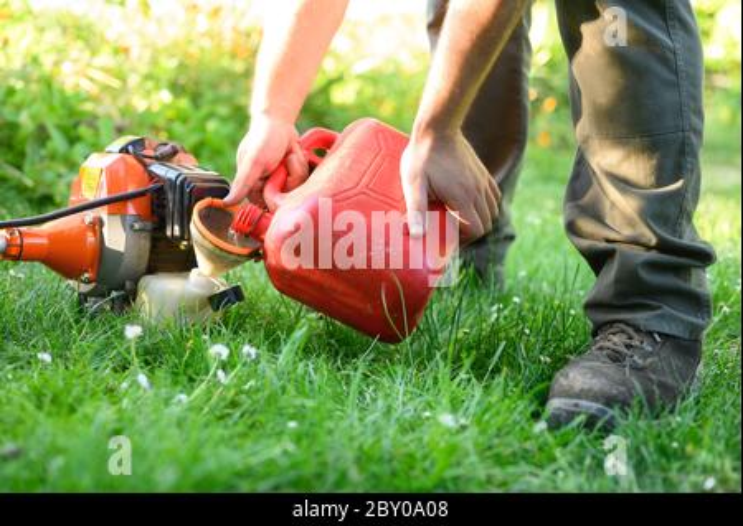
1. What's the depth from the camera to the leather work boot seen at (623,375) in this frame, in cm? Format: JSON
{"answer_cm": 214.1}
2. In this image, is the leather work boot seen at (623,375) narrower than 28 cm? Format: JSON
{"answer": true}
